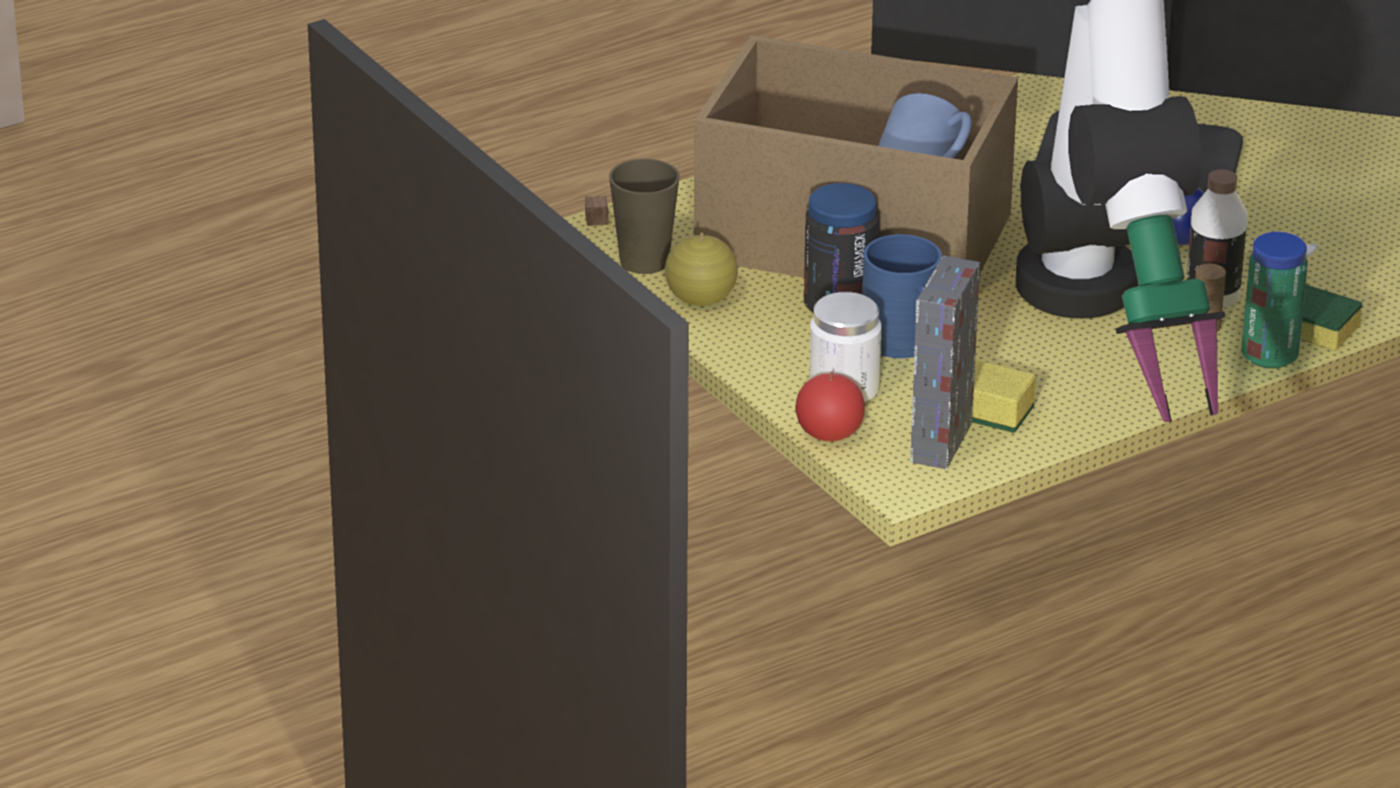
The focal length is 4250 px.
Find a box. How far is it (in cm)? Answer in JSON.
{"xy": [944, 362], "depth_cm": 416.1}
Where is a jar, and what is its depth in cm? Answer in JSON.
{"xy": [847, 340], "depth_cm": 427.5}
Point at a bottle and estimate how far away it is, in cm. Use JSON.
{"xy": [1219, 232], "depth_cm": 443.6}
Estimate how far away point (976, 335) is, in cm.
423.9
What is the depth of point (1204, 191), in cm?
467.1
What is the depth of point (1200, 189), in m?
4.577
